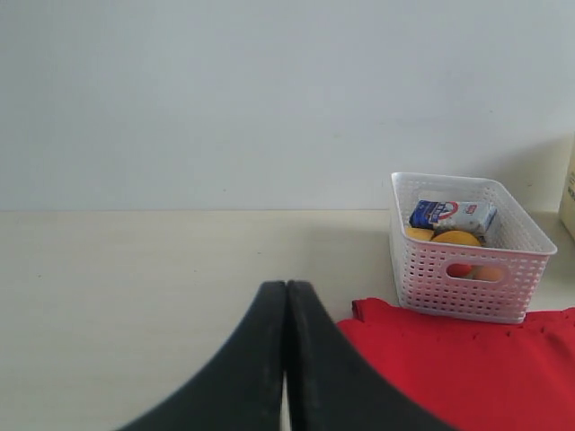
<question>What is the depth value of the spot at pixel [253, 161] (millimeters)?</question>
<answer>approx. 678 mm</answer>
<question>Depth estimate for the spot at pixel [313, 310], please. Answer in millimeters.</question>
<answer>approx. 98 mm</answer>
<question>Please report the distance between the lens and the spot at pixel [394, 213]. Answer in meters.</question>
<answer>approx. 0.538 m</answer>
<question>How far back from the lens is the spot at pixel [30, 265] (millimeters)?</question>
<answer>approx. 551 mm</answer>
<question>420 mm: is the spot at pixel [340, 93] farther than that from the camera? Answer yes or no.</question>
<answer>yes</answer>
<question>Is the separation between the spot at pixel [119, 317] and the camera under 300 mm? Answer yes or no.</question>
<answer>no</answer>
